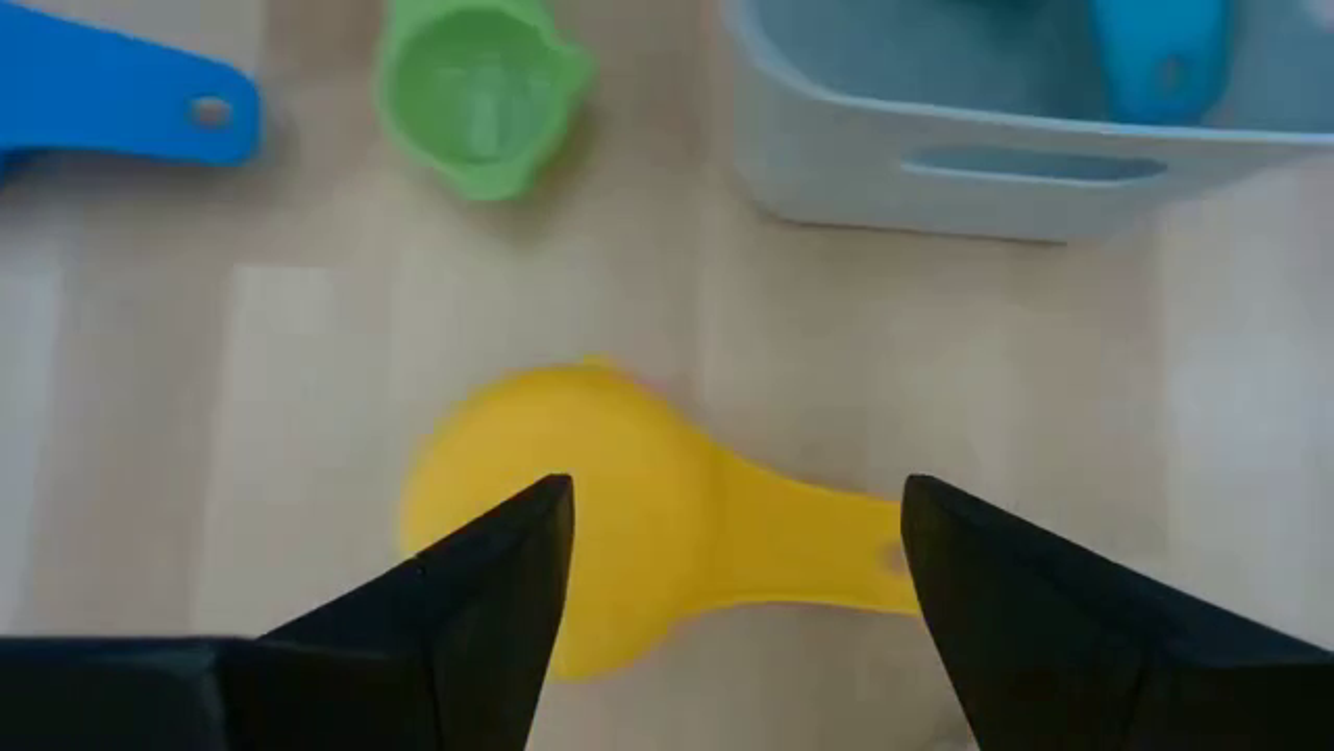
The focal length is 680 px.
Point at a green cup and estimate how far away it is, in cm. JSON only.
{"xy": [484, 76], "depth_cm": 20.2}
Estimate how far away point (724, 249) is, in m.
0.206
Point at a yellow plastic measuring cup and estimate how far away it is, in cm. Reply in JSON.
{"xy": [738, 549], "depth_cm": 18.7}
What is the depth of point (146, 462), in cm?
19.5
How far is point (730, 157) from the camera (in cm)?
20.6
